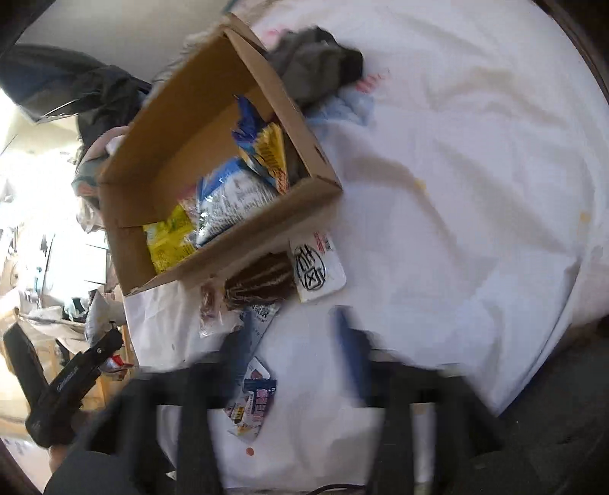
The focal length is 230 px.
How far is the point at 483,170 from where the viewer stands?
130 millimetres

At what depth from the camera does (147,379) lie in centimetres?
6.5

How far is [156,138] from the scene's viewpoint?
0.24 m

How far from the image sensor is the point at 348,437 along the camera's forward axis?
146 mm

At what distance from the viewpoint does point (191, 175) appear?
295mm

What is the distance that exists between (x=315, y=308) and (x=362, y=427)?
0.371 ft

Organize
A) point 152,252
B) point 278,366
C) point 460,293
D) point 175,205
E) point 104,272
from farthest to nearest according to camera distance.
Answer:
point 104,272, point 175,205, point 152,252, point 278,366, point 460,293

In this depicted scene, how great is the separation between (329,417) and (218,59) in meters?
0.35

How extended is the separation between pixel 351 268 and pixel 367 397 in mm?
135

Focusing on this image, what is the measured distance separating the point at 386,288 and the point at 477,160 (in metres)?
0.13

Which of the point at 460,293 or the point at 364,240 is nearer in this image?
the point at 460,293

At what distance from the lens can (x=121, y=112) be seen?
1.870 ft

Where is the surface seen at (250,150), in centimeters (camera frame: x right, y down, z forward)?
(-3.4, -8.0, 16.8)

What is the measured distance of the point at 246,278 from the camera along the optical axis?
242 mm

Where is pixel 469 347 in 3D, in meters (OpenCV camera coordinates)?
(0.123, 0.066, 0.121)

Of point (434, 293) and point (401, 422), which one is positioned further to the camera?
point (434, 293)

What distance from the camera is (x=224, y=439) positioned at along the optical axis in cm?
20.2
